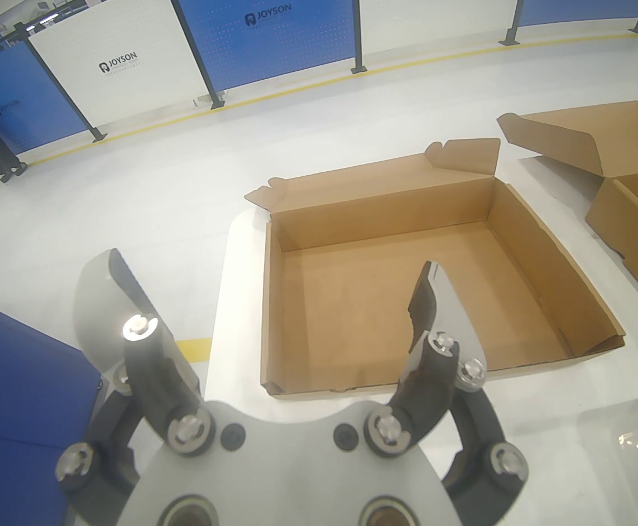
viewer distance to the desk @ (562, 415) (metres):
0.252
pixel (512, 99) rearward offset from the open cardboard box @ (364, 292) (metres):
1.562
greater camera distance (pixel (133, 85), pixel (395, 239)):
pixel (133, 85)
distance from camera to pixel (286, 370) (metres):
0.306
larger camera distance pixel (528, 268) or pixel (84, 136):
pixel (84, 136)
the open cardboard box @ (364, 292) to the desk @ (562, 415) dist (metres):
0.223
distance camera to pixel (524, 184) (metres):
0.435
